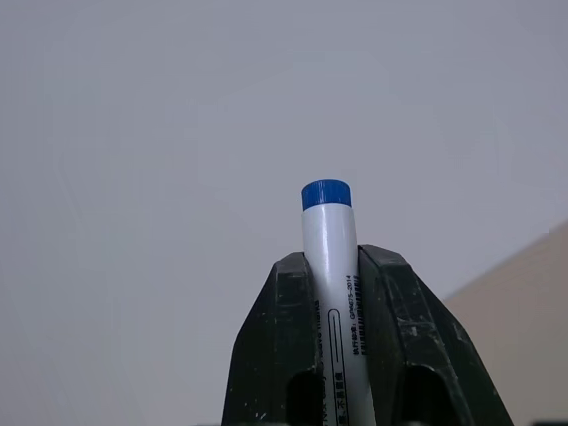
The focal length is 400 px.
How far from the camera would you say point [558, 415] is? 32.0 centimetres.
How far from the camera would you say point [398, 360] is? 6.3 centimetres.
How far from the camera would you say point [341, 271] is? 9.0 centimetres.
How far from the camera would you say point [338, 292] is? 8.6 centimetres.
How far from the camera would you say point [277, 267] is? 8.7 centimetres.
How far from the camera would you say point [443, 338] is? 6.4 centimetres.
